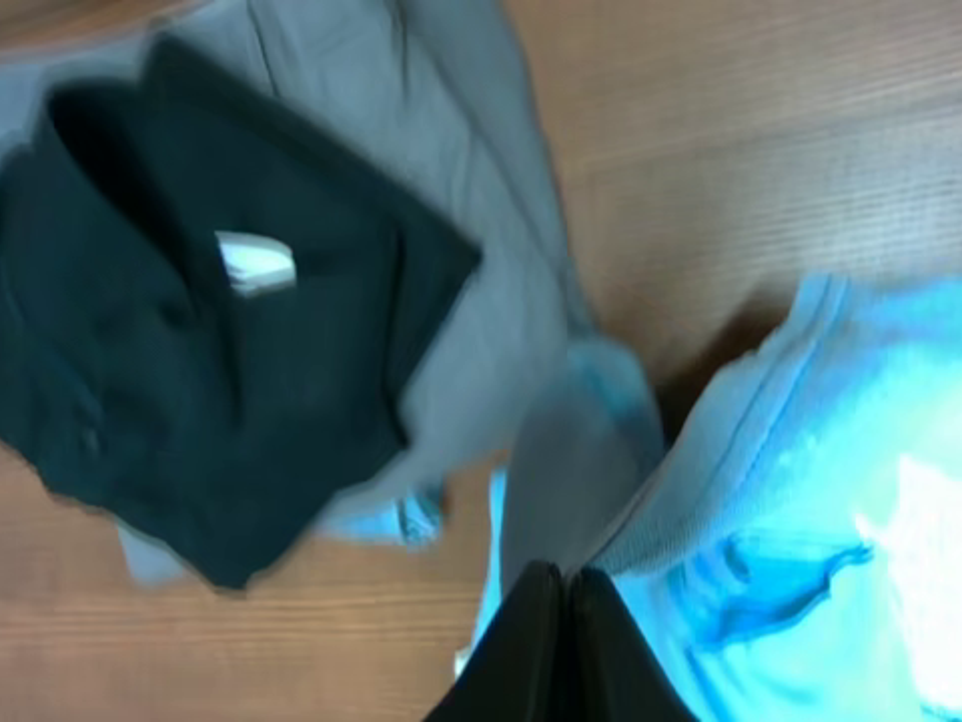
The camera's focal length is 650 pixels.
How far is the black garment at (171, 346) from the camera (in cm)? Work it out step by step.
True size ~ 19.6 cm
Opposite edges: (63, 494), (325, 137)
Size in pixels = sqrt((325 - 63)**2 + (494 - 137)**2) = 443 px
Distance from the camera = focal length * true size / size in pixels = 650 * 19.6 / 443 = 28.8 cm
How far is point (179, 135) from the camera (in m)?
0.257
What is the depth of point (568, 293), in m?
0.313
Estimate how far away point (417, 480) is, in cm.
30.7
